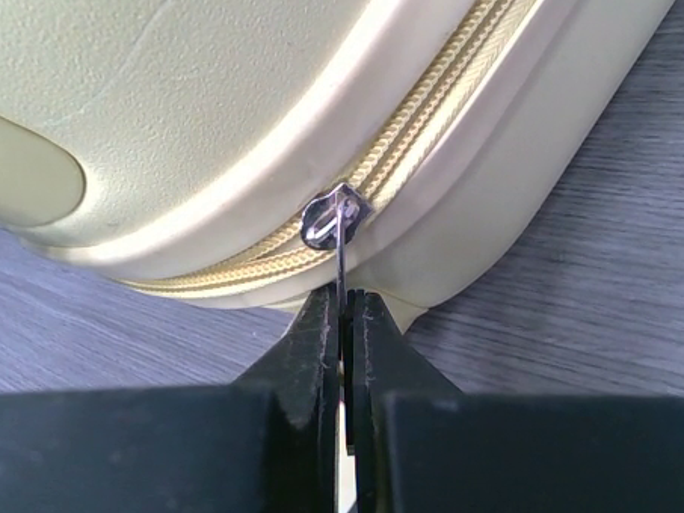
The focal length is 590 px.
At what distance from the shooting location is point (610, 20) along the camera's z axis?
155mm

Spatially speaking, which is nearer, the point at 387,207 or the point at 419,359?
the point at 419,359

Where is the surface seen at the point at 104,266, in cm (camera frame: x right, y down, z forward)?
(-4.9, 0.2, 12.4)

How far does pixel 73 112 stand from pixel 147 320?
23.6 cm

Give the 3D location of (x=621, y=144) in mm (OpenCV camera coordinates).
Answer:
(98, -40, 203)

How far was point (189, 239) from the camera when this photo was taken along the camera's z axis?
117 millimetres

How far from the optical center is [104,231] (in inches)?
4.56

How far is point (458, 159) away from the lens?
0.423 feet

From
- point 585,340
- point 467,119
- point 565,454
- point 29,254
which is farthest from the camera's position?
point 29,254

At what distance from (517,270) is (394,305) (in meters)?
0.059

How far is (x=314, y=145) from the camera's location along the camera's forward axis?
0.108m

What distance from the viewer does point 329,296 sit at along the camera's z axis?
13.8cm

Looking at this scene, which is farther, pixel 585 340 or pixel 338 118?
pixel 585 340

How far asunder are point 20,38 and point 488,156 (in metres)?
0.105

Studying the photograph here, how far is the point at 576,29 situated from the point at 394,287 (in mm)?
82

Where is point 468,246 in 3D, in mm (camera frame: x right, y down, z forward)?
(38, -3, 176)

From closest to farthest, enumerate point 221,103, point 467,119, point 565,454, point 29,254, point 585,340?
point 565,454 → point 221,103 → point 467,119 → point 585,340 → point 29,254

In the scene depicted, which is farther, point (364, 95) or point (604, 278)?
point (604, 278)

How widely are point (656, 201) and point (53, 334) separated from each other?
1.067ft

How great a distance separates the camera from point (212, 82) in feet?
0.308

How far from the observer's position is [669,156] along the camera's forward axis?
0.632ft

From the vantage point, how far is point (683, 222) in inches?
7.27

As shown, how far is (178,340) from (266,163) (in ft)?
0.679
